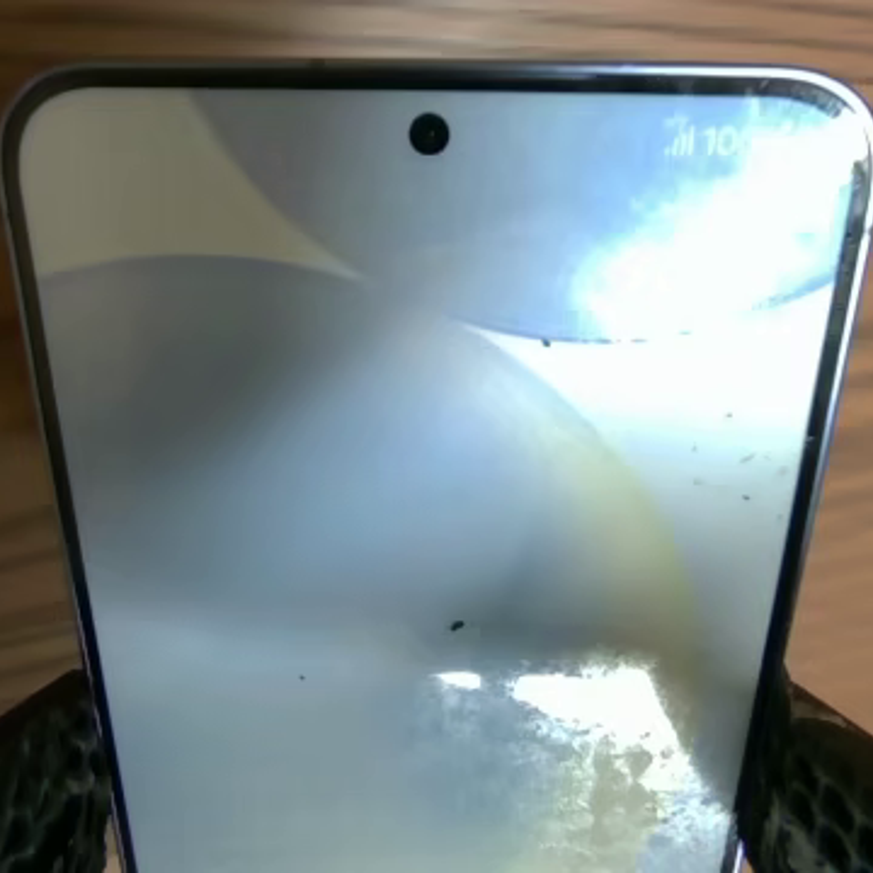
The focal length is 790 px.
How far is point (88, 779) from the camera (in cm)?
8.3
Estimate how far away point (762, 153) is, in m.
0.061
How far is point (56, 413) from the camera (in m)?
0.070
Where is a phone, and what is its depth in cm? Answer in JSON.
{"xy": [437, 301], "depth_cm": 6.6}
